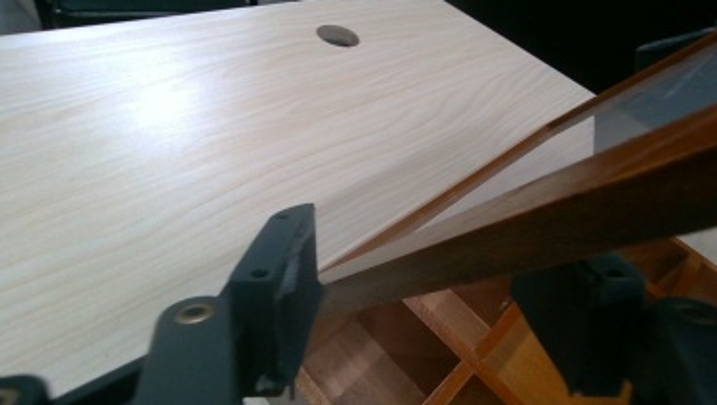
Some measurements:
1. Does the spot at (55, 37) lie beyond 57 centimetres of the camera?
no
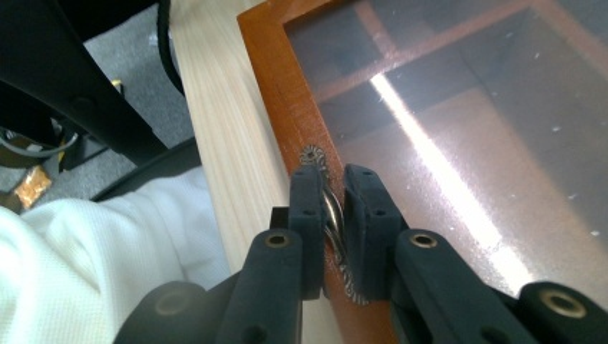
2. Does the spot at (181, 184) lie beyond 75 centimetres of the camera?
no
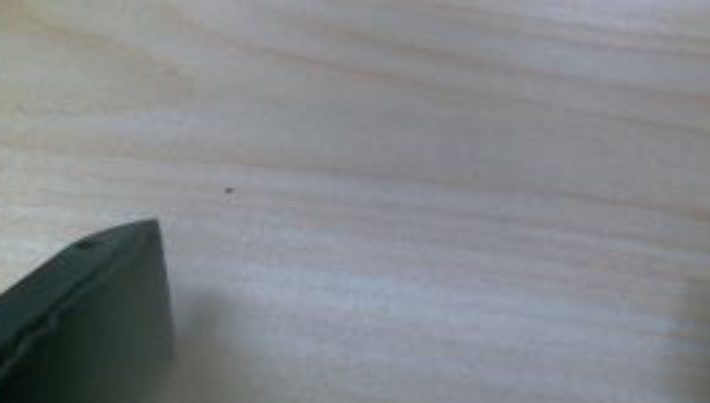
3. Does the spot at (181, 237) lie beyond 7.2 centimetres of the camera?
yes
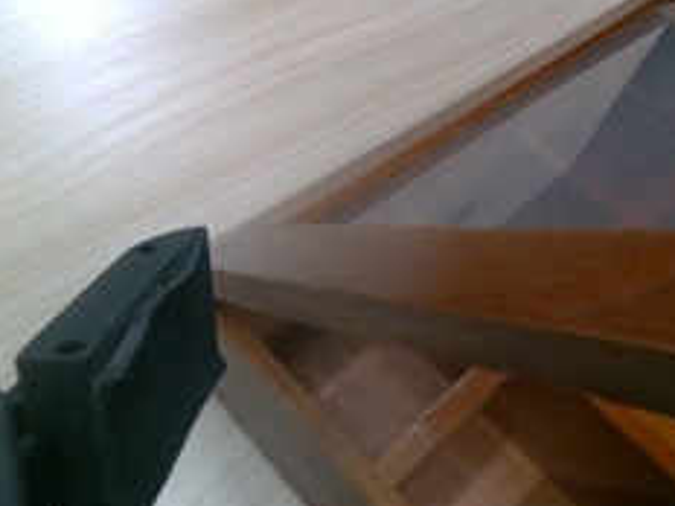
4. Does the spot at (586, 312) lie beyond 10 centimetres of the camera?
no
